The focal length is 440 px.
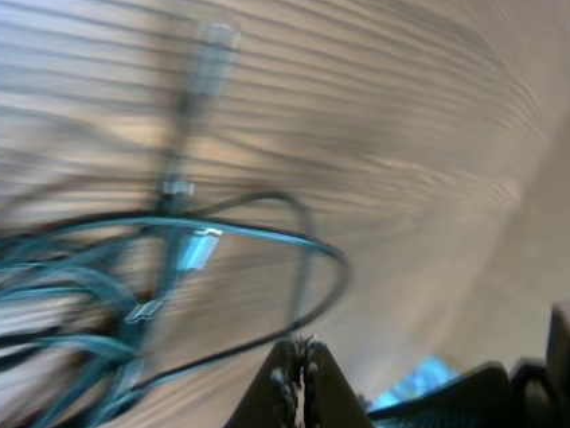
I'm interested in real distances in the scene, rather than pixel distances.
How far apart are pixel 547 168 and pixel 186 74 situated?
870mm

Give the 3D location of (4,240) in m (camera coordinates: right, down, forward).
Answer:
(-0.098, 0.009, 0.157)

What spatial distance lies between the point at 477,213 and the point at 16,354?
62.4 centimetres

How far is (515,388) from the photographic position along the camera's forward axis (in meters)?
0.207

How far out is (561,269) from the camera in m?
0.839

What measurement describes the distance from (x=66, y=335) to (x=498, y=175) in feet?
2.020

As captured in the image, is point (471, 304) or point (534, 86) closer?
point (534, 86)

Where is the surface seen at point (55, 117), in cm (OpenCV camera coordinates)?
(-7.7, -3.2, 15.0)

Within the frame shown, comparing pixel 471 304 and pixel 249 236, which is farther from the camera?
pixel 471 304

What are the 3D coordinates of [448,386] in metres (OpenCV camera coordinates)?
(0.079, 0.084, 0.208)

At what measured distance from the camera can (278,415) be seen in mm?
64

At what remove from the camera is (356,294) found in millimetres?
436

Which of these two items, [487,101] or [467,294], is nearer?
[487,101]

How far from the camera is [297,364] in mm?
85

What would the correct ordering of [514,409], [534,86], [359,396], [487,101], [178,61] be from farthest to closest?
[359,396] → [534,86] → [487,101] → [514,409] → [178,61]

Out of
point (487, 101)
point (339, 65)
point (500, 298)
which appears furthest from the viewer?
point (500, 298)

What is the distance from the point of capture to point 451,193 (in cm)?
50.6

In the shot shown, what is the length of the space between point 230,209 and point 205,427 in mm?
194

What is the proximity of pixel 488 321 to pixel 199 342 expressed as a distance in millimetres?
836

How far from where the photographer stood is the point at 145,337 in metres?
0.235

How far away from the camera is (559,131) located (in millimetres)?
820

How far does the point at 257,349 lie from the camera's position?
0.337 meters

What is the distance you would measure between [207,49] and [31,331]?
136mm
